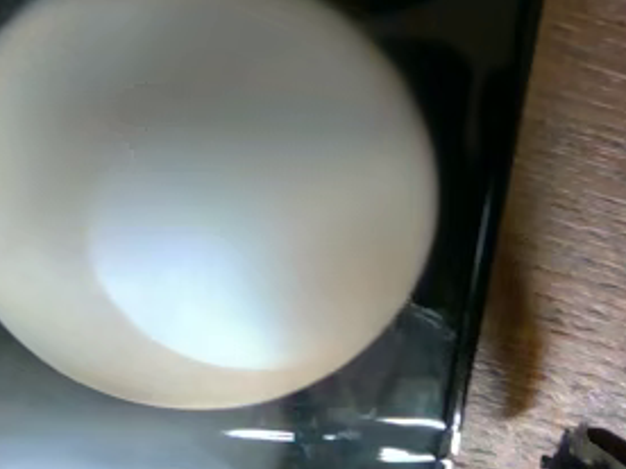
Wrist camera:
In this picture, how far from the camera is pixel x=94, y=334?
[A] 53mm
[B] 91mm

[B]

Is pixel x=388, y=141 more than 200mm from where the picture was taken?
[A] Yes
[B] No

[B]

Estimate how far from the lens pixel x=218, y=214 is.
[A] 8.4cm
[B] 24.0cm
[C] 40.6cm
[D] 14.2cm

[A]

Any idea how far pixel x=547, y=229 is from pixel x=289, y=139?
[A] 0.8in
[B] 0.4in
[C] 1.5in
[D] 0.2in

[C]

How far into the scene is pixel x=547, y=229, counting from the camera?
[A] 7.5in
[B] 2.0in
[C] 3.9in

[C]

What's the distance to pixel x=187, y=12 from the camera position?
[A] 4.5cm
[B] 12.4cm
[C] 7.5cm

[C]

